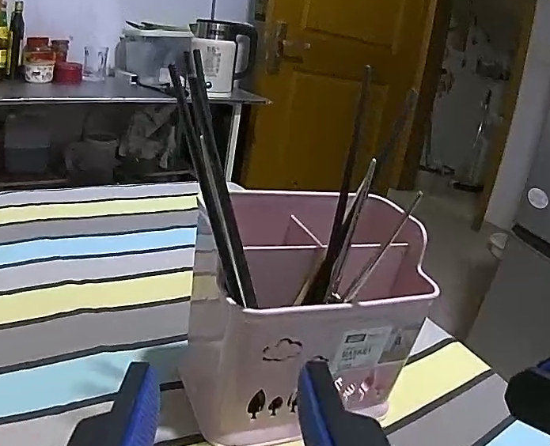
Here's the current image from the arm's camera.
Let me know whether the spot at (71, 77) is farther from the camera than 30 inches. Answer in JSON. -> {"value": true}
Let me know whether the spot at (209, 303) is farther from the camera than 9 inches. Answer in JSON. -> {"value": true}
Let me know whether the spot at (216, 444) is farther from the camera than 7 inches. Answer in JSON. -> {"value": true}
